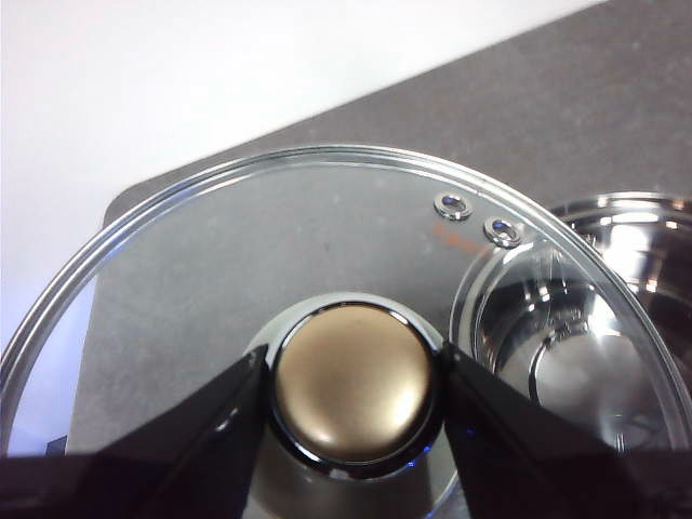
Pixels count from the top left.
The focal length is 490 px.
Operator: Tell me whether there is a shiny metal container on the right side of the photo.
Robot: Yes, there is a shiny metal container on the right.
Operator: what is the distance from camera to the surface at <155, 93> minus the distance to the lid at <325, 239>
Report lengths in inches. Just the number.
Robot: 5.4
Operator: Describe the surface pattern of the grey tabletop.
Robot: Mottled, stone-like grey
Operator: What is the depth separation between the surface at <176, 469> and the surface at <442, 60>, the farther of the two in inches? Just the number.
Robot: 28.5
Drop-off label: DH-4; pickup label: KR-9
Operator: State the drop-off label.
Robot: The drop-off label is DH-4.
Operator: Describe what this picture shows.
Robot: A dark gripper holds a clear glass lid by its round knob above a grey surface, with a shiny metal pot-like container to the right.
Operator: The surface at <442, 60> from the surface at <425, 230>, distance in inches? Just the number.
Robot: 15.6
